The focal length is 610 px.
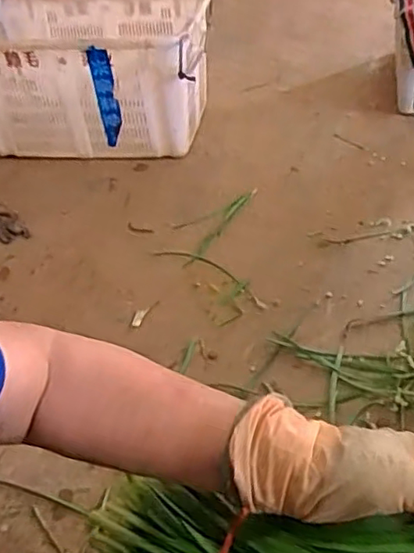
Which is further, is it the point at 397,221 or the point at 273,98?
the point at 273,98

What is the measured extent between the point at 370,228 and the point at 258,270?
0.301m

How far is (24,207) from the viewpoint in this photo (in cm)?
172.8

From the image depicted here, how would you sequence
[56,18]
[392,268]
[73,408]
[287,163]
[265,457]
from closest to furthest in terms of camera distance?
[265,457] → [73,408] → [392,268] → [287,163] → [56,18]

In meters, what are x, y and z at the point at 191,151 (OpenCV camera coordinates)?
(-0.044, -0.375, 1.847)

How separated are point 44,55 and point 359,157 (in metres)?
0.882

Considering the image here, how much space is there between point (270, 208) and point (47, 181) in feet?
2.183

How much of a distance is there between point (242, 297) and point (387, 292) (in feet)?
0.992

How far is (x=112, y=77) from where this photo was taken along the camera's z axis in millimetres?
1636

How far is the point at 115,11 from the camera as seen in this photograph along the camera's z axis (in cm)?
188.9

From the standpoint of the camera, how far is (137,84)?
5.403 ft

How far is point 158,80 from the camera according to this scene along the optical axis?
5.326ft

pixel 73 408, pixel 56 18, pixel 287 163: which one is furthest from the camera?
pixel 56 18

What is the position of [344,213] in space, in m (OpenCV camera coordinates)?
(0.338, -0.154, 1.487)

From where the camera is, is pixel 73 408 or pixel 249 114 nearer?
pixel 73 408

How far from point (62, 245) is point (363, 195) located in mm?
757

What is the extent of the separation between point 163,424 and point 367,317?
89.6cm

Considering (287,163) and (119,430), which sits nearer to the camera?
(119,430)

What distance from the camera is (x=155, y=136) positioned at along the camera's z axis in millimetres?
1752

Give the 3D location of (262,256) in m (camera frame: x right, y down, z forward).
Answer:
(0.127, -0.047, 1.401)

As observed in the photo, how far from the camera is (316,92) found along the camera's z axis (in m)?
2.035

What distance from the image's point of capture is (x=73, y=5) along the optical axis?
77.53 inches

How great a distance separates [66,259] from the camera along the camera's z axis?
1485 mm
